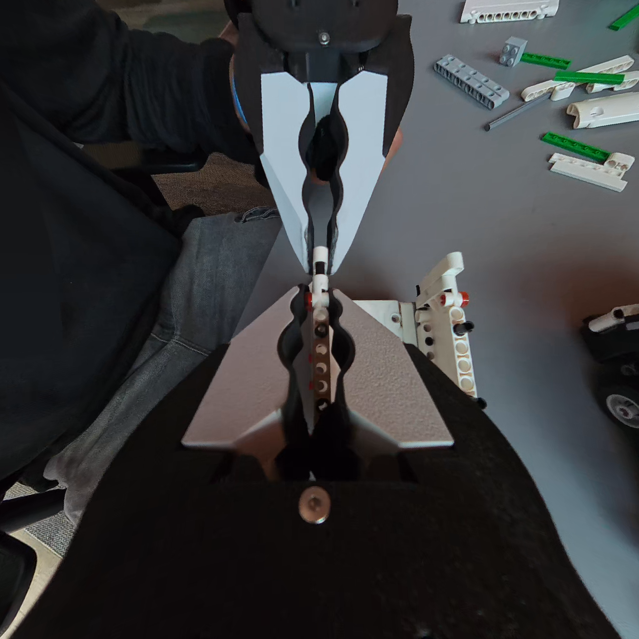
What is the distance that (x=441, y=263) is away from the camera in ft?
0.433

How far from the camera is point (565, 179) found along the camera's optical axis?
0.209 metres

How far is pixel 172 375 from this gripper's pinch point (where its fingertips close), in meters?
0.314

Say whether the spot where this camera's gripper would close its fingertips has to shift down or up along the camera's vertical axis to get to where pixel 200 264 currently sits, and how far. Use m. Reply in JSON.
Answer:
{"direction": "up", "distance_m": 0.074}

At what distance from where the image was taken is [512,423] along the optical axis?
16.1cm

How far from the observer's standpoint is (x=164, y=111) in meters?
0.307

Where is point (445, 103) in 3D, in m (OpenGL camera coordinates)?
(0.122, 0.210, -0.261)

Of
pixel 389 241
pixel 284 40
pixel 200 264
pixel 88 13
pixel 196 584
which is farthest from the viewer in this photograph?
pixel 200 264

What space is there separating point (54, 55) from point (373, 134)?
0.343 m

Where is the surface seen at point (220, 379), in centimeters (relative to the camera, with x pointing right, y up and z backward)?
(-3.0, -1.8, -8.1)

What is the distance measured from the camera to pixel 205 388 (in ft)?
0.256

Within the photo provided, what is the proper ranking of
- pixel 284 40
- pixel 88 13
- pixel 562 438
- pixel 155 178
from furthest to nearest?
pixel 155 178 > pixel 88 13 > pixel 562 438 > pixel 284 40

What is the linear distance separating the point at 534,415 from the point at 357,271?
0.485 ft

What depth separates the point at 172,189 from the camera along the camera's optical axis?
1381mm

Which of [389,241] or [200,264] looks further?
[200,264]

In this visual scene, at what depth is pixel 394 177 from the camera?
0.241 meters

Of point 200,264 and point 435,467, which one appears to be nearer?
point 435,467

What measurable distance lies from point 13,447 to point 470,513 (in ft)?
1.295

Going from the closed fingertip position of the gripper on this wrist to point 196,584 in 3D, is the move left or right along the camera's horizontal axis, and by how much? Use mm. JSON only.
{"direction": "left", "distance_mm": 18}

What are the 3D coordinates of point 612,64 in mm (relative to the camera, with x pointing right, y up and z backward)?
(251, 218, -229)

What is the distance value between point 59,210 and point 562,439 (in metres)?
0.448

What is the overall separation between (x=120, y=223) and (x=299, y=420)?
1.056ft

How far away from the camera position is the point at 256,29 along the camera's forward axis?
0.136m

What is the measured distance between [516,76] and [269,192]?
116.8 cm

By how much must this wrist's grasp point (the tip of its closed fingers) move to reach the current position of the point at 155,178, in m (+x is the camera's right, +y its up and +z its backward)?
(-0.864, 0.730, -1.263)

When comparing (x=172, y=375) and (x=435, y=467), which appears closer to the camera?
(x=435, y=467)

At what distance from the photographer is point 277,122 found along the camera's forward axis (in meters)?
0.136
